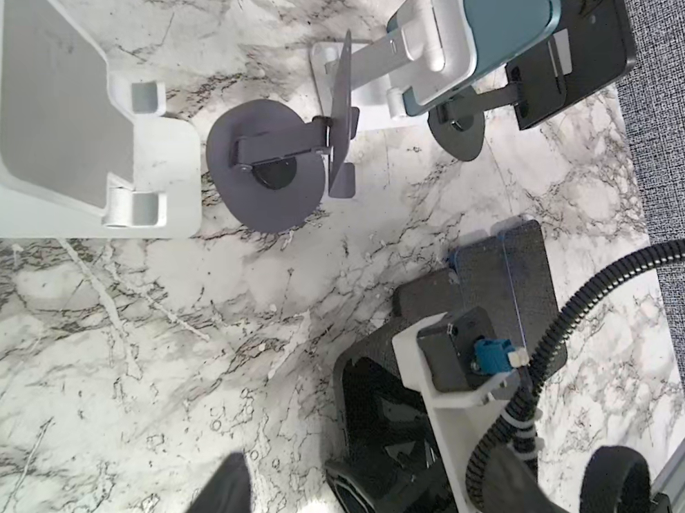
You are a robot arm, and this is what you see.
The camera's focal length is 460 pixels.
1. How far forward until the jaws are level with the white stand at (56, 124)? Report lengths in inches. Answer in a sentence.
Along the tool axis, the white stand at (56, 124) sits beyond the tool tip by 3.5 in.
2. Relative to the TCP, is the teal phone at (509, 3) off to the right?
Yes
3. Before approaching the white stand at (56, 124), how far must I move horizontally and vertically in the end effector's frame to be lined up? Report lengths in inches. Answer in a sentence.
To center the white stand at (56, 124) on the tool axis, the gripper moves 4.0 in left and 1.7 in up.
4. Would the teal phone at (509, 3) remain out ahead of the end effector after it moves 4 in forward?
Yes
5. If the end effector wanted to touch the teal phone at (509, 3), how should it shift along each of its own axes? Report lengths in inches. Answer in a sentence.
The TCP reaches the teal phone at (509, 3) after a tool-frame translation of 3.1 in right, 2.8 in up and 7.9 in forward.
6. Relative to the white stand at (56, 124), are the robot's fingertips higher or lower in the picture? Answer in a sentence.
The robot's fingertips are lower in the picture.
